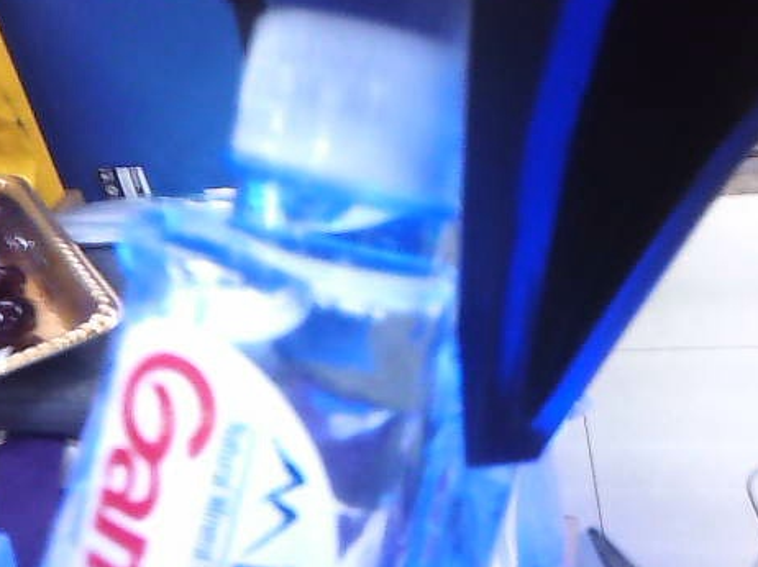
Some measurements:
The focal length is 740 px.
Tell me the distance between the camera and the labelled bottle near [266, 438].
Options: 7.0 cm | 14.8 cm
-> 7.0 cm
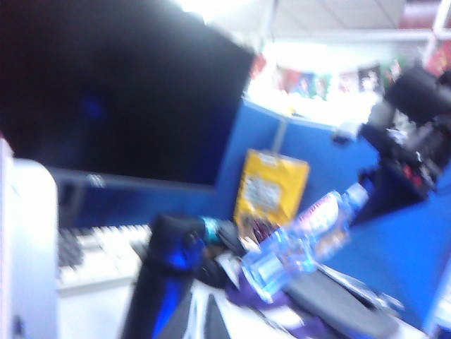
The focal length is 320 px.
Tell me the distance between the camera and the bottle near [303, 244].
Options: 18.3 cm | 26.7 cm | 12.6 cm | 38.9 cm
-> 38.9 cm
